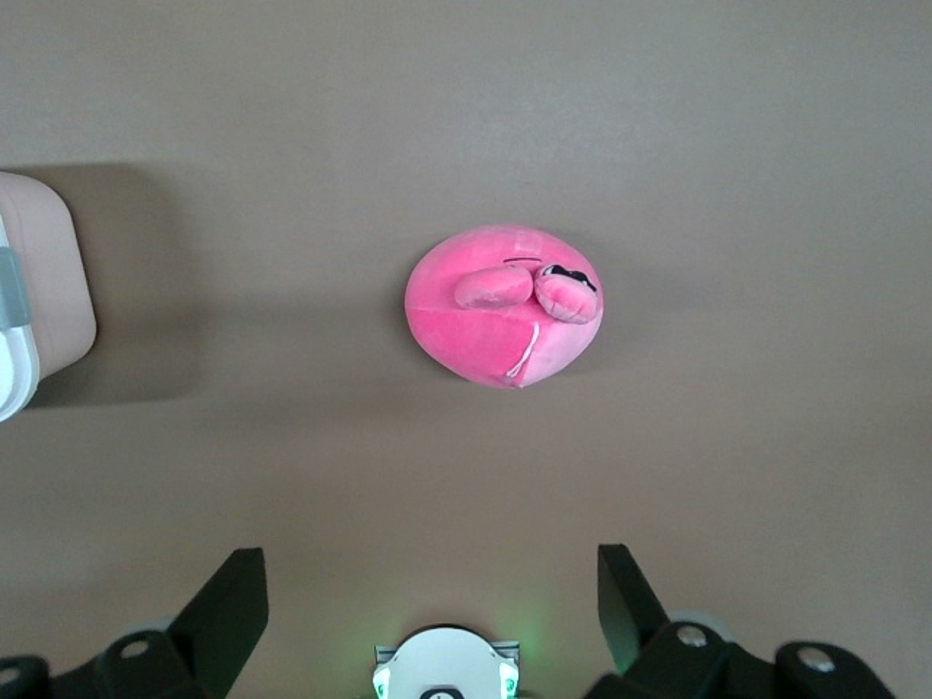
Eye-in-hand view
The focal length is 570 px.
How wide must the gripper open to fit around the plush, in cm? Digits only.
Answer:
16.0
